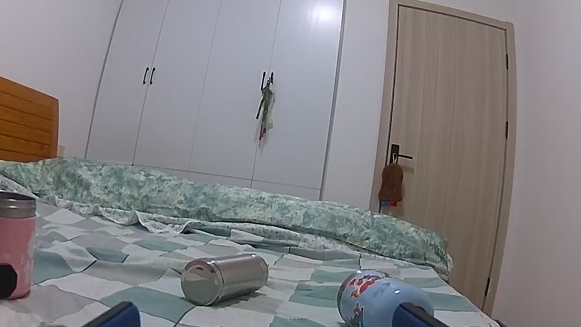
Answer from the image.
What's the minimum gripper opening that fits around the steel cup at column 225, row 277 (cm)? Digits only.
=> 6.3
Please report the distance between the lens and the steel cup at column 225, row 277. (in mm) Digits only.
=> 507
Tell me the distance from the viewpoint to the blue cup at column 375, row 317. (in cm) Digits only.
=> 38.6
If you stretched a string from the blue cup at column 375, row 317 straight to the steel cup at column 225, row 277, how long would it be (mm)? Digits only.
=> 209
